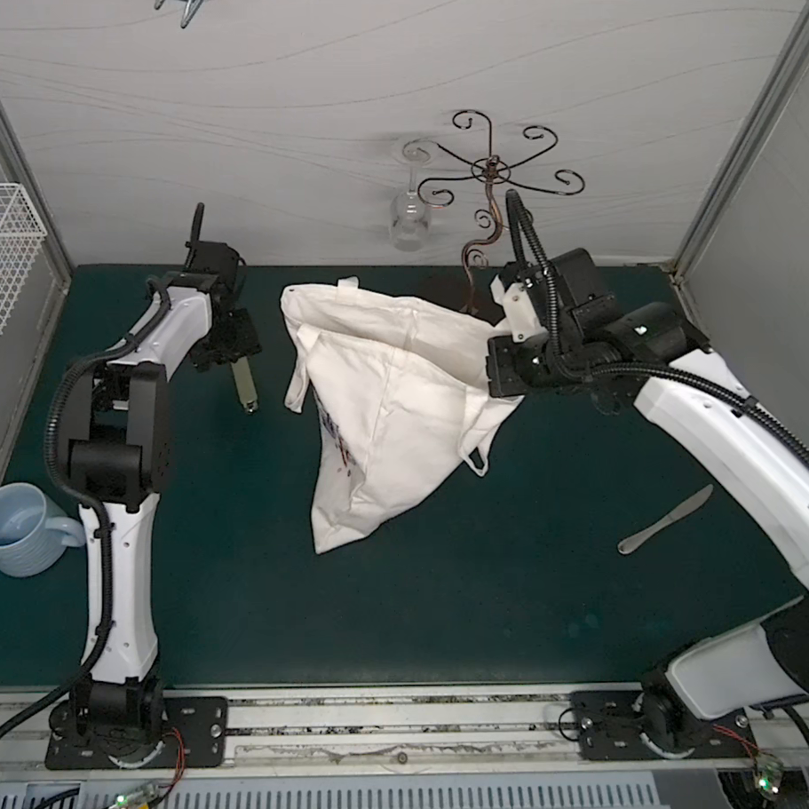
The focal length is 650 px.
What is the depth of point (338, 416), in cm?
79.7
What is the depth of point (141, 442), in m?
0.599
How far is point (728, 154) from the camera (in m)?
1.081
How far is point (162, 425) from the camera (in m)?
0.611
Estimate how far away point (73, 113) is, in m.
1.010
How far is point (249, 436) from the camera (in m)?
1.030
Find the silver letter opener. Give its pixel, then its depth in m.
(624, 546), 0.898 m
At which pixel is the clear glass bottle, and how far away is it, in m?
(410, 228), 1.027 m
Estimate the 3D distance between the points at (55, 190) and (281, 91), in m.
0.444
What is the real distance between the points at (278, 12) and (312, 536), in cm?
72.9
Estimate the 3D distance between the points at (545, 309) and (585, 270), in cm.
5.0
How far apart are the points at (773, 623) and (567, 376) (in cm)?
24.7
